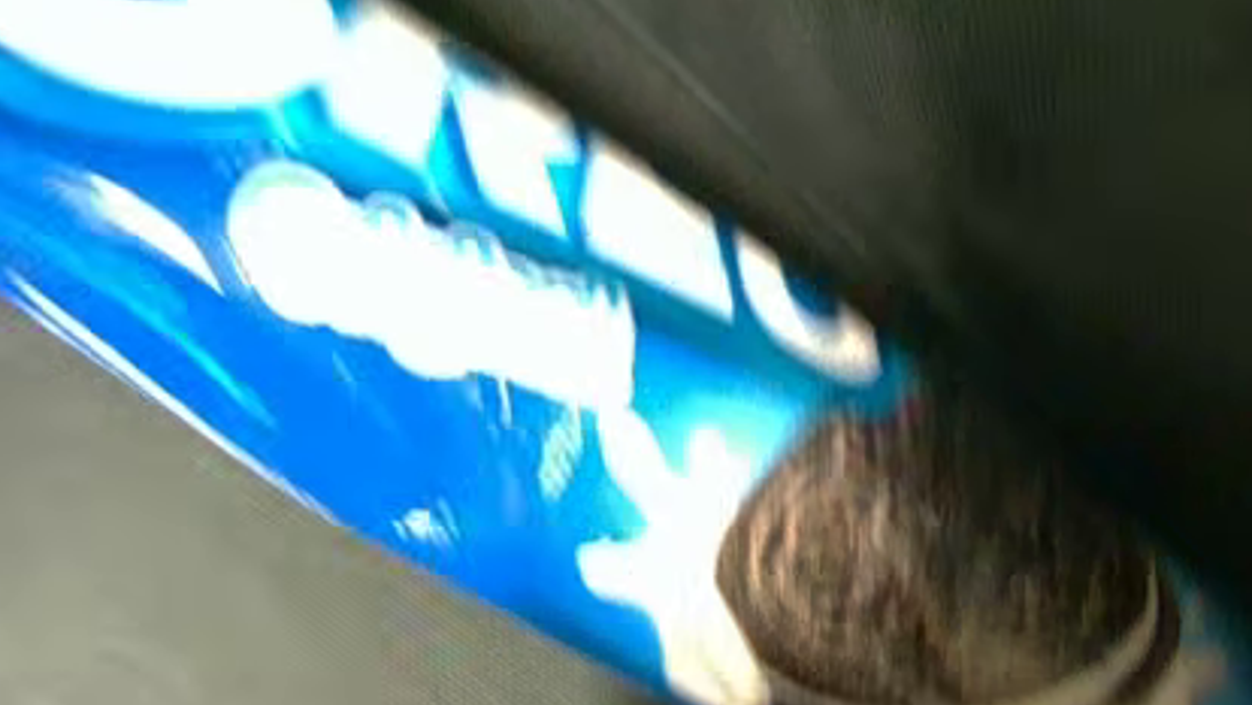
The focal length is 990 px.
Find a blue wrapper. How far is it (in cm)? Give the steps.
Location: (376, 264)
Opposite edges: (201, 431), (446, 42)
Size in pixels = √((446 - 201)² + (431 - 42)²) = 460 px
Real size ≈ 4.0 cm
Depth = focal length · real size / size in pixels = 990 · 4.0 / 460 = 8.6 cm
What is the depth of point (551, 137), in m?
0.086
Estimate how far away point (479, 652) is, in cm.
12.8
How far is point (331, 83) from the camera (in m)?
0.081
